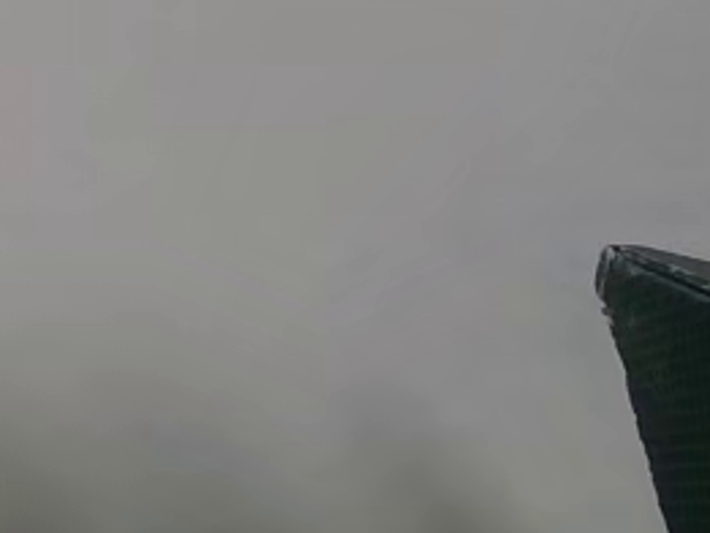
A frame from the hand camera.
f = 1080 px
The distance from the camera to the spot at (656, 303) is 3.9 in.
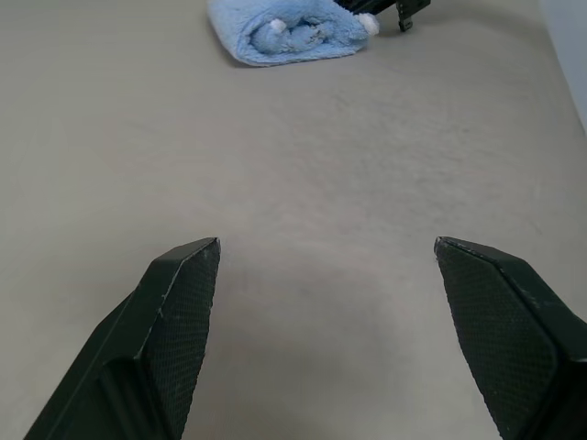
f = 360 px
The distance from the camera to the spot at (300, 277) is 6.4 in.
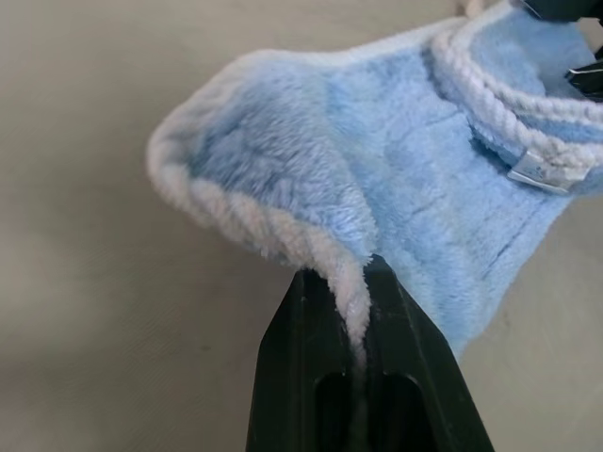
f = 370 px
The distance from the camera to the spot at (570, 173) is 5.1 in.
